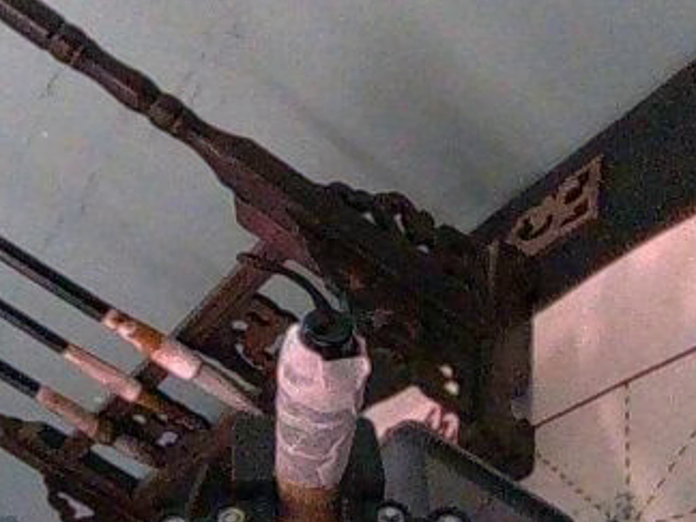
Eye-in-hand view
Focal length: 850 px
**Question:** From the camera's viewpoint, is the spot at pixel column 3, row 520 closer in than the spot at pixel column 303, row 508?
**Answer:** Nope

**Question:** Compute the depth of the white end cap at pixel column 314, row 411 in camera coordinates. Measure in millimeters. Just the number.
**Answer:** 143

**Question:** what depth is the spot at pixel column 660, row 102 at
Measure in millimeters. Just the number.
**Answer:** 345

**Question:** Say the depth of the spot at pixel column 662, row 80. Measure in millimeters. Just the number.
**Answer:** 356

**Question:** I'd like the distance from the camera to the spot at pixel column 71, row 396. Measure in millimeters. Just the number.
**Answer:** 658

